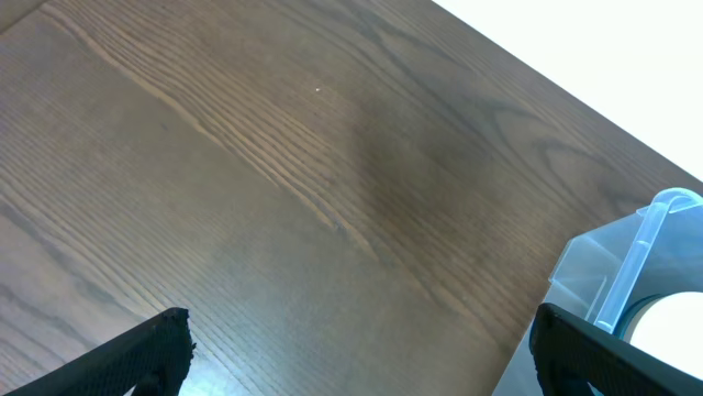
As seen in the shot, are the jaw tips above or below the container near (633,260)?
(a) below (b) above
a
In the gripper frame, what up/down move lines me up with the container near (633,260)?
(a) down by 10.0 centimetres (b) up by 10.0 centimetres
a
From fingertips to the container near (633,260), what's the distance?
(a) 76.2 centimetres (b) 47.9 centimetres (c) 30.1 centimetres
c
